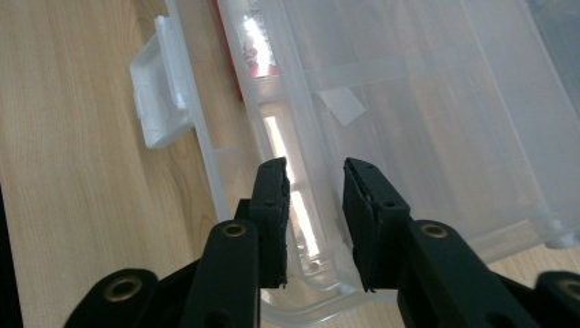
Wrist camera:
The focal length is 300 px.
Is the gap between the camera and the spot at pixel column 200, row 53 smaller than 400 mm?
A) Yes B) No
-> A
Distance, the latch located at column 160, row 88 to the spot at pixel column 233, row 84?
A) 161 mm B) 90 mm
-> B
What is the depth value of the latch located at column 160, row 88?
A) 201 mm B) 903 mm C) 425 mm
-> A
